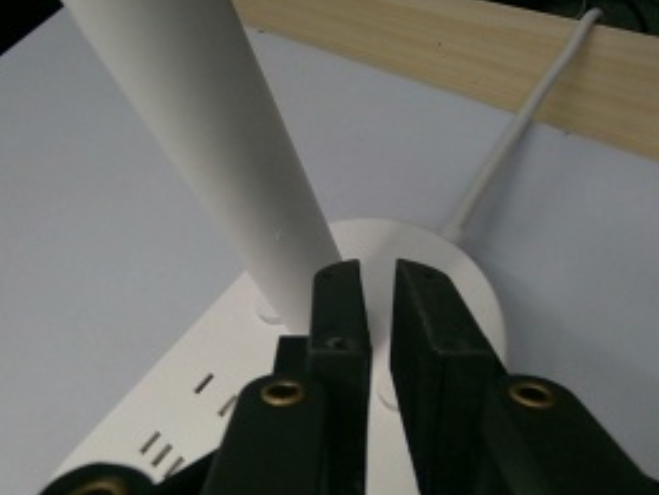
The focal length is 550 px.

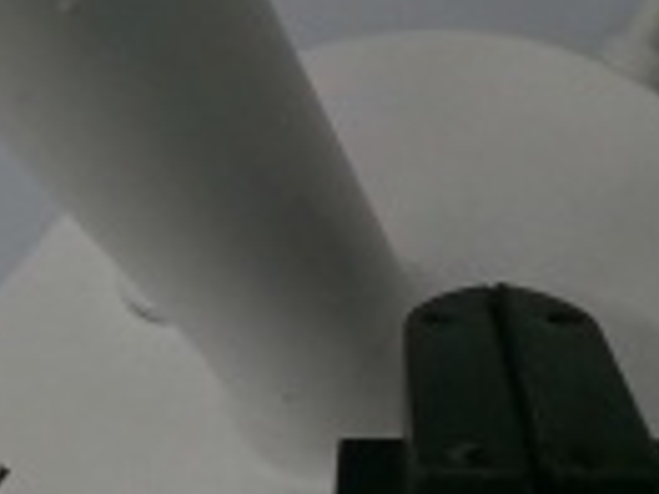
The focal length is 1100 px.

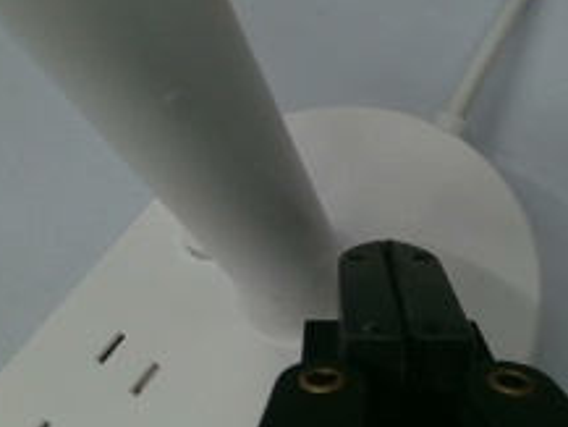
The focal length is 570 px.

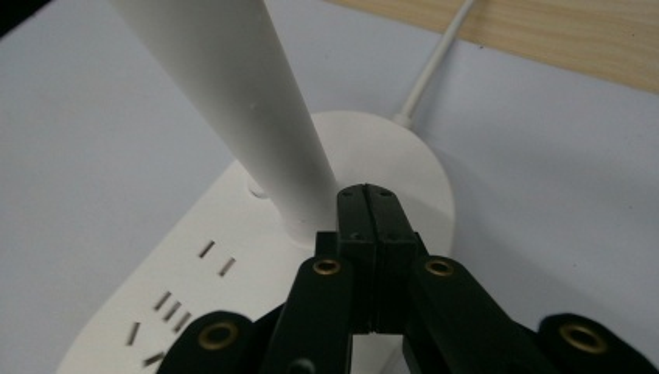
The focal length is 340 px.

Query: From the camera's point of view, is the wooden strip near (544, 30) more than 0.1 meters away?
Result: yes
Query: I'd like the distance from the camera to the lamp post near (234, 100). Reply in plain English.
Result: The camera is separated from the lamp post near (234, 100) by 0.066 meters.
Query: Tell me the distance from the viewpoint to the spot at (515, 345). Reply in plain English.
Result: The distance between the lens and the spot at (515, 345) is 0.050 meters.
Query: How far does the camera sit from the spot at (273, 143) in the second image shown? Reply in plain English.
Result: Seen from the camera, the spot at (273, 143) in the second image shown lies at a depth of 0.084 meters.
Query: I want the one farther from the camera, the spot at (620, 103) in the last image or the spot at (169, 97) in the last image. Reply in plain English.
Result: Out of the spot at (620, 103) in the last image and the spot at (169, 97) in the last image, the one further from the camera is the spot at (169, 97) in the last image.
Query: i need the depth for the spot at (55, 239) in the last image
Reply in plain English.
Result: The depth of the spot at (55, 239) in the last image is 0.192 meters.
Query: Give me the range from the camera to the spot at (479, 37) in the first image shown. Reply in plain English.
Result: Along the camera's viewing axis, the spot at (479, 37) in the first image shown is 0.313 meters out.
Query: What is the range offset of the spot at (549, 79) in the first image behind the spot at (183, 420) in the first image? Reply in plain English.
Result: The depth of the spot at (549, 79) in the first image exceeds that of the spot at (183, 420) in the first image by 0.087 meters.
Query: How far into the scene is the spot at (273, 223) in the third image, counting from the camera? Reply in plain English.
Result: The distance between the lens and the spot at (273, 223) in the third image is 0.091 meters.
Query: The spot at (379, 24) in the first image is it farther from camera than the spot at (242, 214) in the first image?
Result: yes
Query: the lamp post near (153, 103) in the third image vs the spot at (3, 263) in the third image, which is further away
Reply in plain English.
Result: Of the two, the lamp post near (153, 103) in the third image and the spot at (3, 263) in the third image, the farther is the spot at (3, 263) in the third image.
